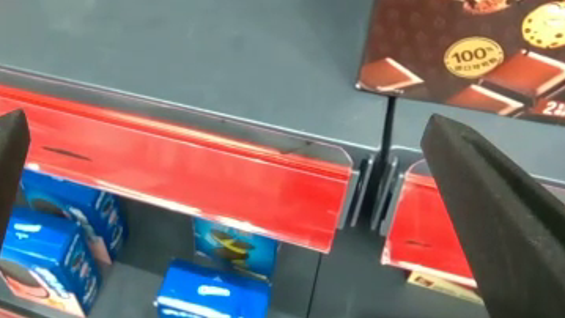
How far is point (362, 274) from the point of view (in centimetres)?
60.9

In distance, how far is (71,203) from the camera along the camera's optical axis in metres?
0.486

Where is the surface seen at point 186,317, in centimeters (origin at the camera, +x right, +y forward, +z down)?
(-8.6, 45.2, 14.0)

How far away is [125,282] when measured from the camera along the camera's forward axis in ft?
1.858

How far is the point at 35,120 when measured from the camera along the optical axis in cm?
22.1

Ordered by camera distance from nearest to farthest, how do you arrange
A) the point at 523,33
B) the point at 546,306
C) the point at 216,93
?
the point at 546,306 < the point at 523,33 < the point at 216,93

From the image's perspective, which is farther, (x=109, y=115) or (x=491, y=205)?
(x=109, y=115)

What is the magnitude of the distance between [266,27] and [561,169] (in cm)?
13.3

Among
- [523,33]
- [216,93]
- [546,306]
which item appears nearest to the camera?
[546,306]

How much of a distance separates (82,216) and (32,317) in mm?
137

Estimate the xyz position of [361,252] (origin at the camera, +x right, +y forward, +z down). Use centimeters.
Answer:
(8.8, 62.5, 10.8)

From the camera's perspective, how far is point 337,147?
207 mm

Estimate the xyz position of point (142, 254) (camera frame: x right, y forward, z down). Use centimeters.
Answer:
(-16.4, 58.8, 11.2)

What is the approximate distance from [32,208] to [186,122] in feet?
1.155

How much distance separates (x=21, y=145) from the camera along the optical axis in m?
0.105

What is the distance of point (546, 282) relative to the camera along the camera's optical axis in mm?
87

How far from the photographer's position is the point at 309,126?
21.2cm

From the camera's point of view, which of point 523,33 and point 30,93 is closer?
point 523,33

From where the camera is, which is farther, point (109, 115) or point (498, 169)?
point (109, 115)

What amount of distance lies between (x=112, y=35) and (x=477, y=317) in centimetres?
50.8

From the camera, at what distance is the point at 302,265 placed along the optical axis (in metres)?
0.611

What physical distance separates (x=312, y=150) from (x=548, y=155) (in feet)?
0.282
